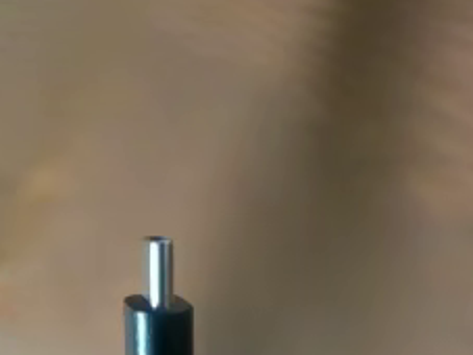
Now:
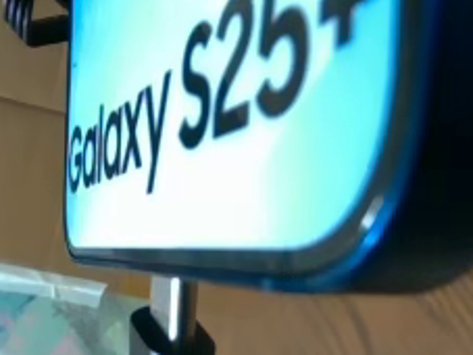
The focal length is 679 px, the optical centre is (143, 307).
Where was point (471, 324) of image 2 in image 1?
hidden
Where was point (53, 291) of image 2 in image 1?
out of view
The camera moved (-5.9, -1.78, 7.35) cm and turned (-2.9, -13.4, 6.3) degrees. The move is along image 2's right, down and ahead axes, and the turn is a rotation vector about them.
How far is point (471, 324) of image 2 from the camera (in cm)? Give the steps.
Match in image 1: hidden, so can't triangulate
Depth by eye ≈ 36.9 cm
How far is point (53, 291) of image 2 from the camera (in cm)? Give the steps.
Match in image 1: out of view, so can't triangulate
Depth by eye ≈ 85.3 cm
